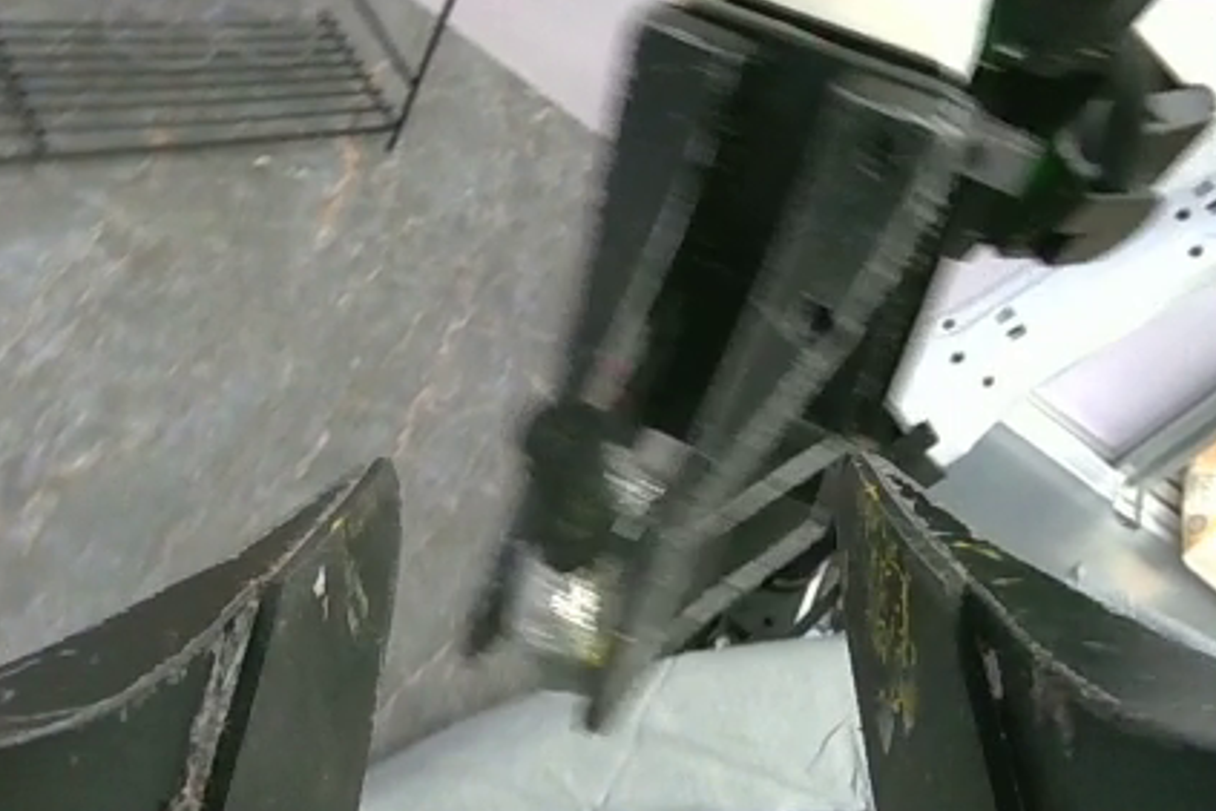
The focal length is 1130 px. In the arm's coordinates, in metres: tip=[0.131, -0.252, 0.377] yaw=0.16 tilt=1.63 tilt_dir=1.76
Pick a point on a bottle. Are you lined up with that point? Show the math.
Bottle: at (582, 567)
Spot straight below the gripper: below the picture
Error right in the picture ≈ 0.012 m
Error up in the picture ≈ 0.014 m
Picture right, in the arm's axes = (cos(yaw), sin(yaw)) = (cos(0.16), sin(0.16)) = (0.987, 0.159)
Picture up, in the arm's axes = (-sin(yaw), cos(yaw)) = (-0.159, 0.987)
Move = error right × picture right + error up × picture up = 0.012 × (0.987, 0.159) + 0.014 × (-0.159, 0.987) = (0.010, 0.016) m
Target = tip + move = (0.131, -0.252) + (0.010, 0.016) = (0.141, -0.236) m
Distance to move = √(0.010² + 0.016²) = 0.019 m
Lined up (within 0.02 m)? 0.019 < 0.02, so yes
